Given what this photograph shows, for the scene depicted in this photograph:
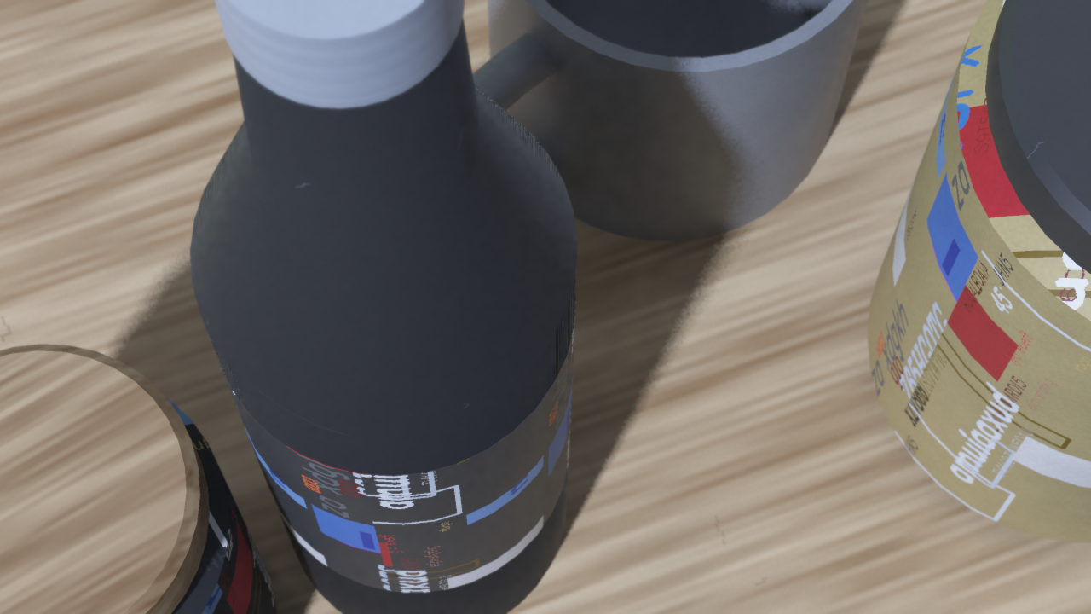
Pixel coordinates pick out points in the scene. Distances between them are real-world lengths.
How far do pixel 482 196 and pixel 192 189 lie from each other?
0.20 meters

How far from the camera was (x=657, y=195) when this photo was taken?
461 millimetres

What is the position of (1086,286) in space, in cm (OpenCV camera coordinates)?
(8.9, -0.3, 35.3)

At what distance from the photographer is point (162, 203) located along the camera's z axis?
0.49 m

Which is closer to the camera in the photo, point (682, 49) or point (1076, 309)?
point (1076, 309)

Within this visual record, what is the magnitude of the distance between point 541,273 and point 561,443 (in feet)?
0.25

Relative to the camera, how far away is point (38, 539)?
354 millimetres

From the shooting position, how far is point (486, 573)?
1.353 ft

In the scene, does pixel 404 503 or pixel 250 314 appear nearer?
pixel 250 314

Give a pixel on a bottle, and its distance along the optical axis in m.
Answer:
(391, 305), 0.301 m

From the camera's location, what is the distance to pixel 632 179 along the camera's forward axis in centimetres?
45.6

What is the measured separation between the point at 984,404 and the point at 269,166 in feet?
0.58

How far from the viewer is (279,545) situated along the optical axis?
45.7 centimetres

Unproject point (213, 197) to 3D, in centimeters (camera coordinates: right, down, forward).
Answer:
(-4.9, -1.6, 31.8)

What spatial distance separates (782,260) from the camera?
0.48 meters

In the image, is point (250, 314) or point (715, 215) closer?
point (250, 314)

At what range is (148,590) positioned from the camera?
0.35m

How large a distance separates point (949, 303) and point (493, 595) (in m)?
0.11
